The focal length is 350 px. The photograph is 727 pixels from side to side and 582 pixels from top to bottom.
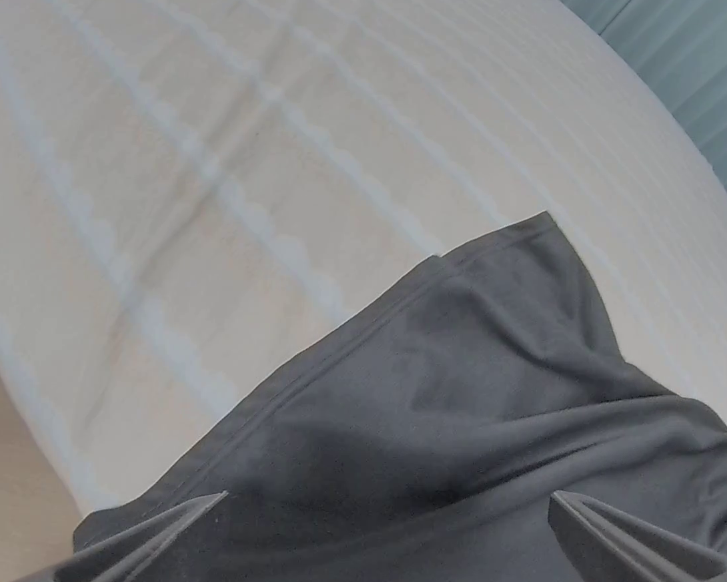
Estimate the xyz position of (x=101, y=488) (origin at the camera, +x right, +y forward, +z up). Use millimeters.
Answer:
(-123, 121, -85)

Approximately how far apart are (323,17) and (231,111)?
0.18m

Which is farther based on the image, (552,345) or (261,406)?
(552,345)

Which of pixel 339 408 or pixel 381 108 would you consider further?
pixel 381 108

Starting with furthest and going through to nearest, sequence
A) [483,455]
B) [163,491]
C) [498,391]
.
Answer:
[498,391]
[483,455]
[163,491]

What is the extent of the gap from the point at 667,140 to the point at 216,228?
0.94m

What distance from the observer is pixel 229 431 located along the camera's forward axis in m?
0.14

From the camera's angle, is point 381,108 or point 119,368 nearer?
point 119,368

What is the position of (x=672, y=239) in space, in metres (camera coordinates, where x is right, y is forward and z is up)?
(0.429, 0.376, 0.086)

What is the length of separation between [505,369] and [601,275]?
174 millimetres

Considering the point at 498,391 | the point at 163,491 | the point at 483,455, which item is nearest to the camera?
the point at 163,491

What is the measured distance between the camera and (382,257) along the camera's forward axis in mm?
209

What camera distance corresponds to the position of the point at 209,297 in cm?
16.9

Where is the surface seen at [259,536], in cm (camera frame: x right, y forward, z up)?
(-4.6, 12.2, -10.2)

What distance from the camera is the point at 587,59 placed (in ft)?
1.95

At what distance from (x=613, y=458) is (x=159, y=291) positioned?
30.6 cm

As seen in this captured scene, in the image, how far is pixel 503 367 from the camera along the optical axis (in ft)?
0.61

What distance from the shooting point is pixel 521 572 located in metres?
0.14

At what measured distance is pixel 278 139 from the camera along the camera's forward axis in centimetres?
22.3

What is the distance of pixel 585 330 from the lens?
21.4 centimetres

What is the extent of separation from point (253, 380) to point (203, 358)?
0.03m

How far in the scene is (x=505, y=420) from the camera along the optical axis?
174mm

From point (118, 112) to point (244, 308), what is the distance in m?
0.17
